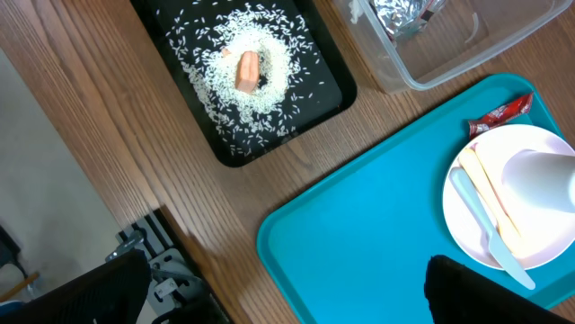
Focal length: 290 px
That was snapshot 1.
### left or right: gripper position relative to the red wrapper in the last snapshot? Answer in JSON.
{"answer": "left"}

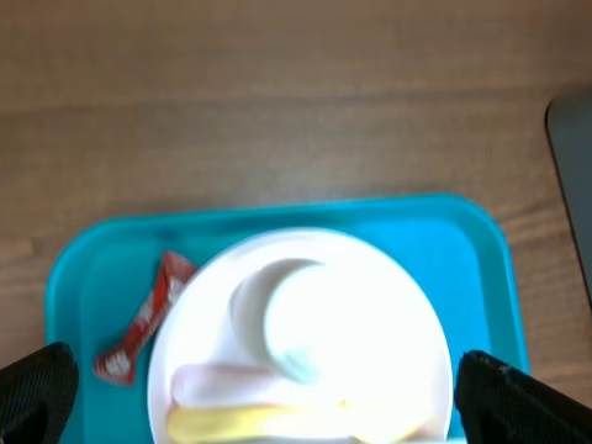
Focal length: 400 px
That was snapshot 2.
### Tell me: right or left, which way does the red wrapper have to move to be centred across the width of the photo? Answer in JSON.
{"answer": "right"}

